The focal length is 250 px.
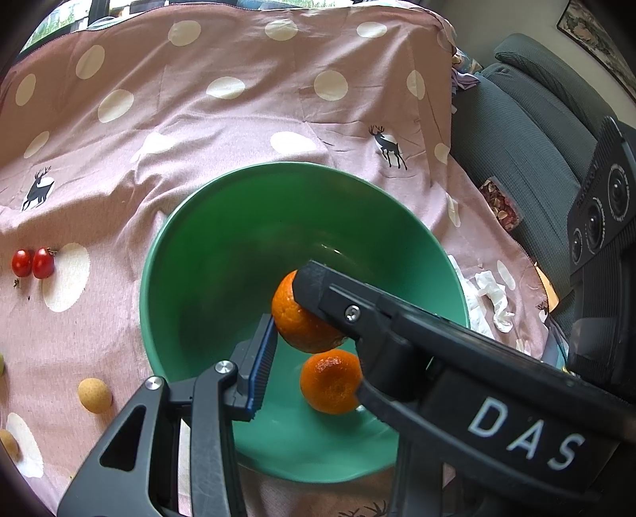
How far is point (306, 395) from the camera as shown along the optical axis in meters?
0.14

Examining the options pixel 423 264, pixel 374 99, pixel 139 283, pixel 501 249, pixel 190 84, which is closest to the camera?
pixel 139 283

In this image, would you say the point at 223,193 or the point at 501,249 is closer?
the point at 223,193

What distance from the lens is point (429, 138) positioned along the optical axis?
1.465 ft

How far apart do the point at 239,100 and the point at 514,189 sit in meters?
0.61

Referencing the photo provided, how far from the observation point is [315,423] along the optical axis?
0.14 m

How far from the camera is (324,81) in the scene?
0.37 meters

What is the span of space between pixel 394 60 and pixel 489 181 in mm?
329

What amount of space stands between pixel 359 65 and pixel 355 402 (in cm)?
53.3

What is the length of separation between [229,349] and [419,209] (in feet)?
1.09

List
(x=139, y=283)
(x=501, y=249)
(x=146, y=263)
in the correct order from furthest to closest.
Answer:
(x=501, y=249) > (x=139, y=283) > (x=146, y=263)

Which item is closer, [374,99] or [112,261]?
[112,261]

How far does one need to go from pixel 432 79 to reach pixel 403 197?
12.75 inches

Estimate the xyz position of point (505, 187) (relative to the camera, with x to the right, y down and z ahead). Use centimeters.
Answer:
(43.3, -17.0, 42.8)

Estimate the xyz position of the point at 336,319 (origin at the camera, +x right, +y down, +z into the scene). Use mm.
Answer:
(6, 20, 80)

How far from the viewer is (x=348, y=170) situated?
33.4cm

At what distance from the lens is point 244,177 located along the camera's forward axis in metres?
0.16

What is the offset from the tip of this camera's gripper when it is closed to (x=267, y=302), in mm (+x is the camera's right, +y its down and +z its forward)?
(-41, -1, 57)

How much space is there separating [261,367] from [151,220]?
0.511 feet

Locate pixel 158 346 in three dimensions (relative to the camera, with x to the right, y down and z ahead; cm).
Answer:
(-6.9, 3.7, 8.3)

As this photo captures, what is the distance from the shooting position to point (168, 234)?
0.12 m

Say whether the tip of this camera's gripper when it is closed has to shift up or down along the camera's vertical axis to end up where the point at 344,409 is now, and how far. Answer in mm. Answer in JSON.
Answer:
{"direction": "down", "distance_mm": 59}

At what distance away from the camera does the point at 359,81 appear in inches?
14.89

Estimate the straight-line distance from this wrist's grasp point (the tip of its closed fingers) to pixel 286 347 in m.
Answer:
0.06

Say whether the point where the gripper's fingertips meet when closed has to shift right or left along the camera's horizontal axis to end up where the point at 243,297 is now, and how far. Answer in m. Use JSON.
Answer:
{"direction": "left", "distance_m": 0.058}

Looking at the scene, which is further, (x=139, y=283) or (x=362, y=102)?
(x=362, y=102)

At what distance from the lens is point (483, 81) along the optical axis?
472 millimetres
